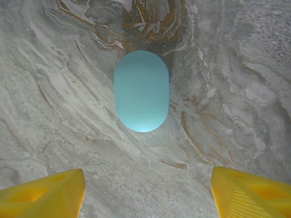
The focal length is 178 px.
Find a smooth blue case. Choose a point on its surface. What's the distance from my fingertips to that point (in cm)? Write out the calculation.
Where the fingertips would meet: pixel (148, 176), depth ~ 9.3 cm
Smooth blue case: pixel (141, 91), depth ~ 12.6 cm
Forward = object depth - fingertip depth = 12.6 - 9.3 = 3.3 cm
Right of the fingertips ~ -0.4 cm
Down from the fingertips ~ -4.8 cm
Total distance = sqrt(forward**2 + right**2 + down**2) = sqrt(3.3**2 + (-0.4)**2 + (-4.8)**2) = 5.8 cm
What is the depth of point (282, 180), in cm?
15.1
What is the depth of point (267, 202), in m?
0.06
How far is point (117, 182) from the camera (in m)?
0.17
